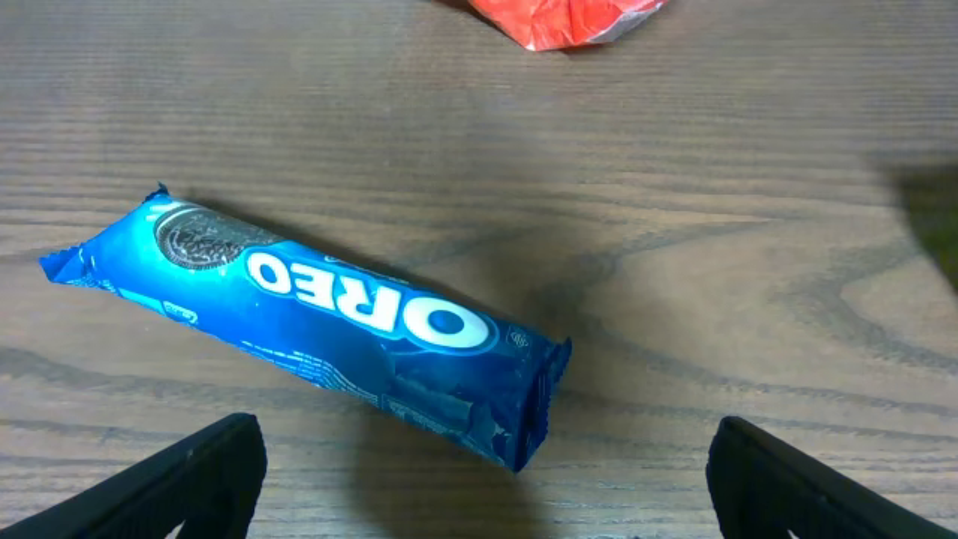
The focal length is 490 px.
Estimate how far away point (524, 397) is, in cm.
15.5
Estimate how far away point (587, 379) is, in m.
0.194
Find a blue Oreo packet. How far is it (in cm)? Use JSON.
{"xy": [313, 306], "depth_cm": 16.4}
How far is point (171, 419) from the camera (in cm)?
19.0
